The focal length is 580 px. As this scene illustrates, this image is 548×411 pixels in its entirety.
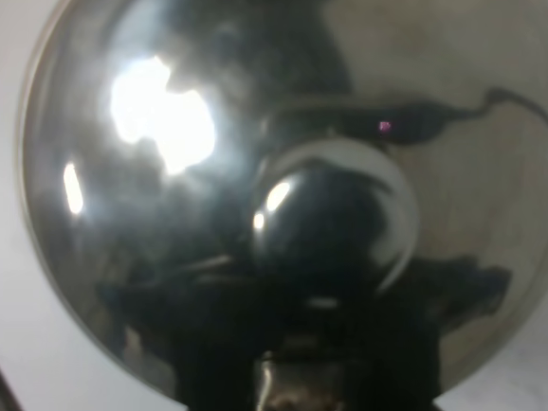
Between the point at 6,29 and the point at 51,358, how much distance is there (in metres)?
0.135

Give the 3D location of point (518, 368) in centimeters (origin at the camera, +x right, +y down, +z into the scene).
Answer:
(9.8, 6.6, 23.3)

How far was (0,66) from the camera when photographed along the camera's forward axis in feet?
0.769

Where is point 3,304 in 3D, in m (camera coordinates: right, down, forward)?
(-0.112, 0.041, 0.242)

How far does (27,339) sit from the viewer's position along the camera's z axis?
243 millimetres

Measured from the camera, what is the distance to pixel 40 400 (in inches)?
9.62

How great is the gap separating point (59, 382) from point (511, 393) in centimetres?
18.6

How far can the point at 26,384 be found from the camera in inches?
9.61

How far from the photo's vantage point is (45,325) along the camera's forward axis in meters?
0.242

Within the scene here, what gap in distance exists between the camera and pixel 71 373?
24.3 centimetres

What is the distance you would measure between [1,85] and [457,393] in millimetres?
221

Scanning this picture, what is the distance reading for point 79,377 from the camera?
243 mm

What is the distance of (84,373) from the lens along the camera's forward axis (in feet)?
0.797

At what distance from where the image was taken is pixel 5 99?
0.235m

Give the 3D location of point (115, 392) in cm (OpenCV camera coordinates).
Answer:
(-6.6, 7.8, 24.3)
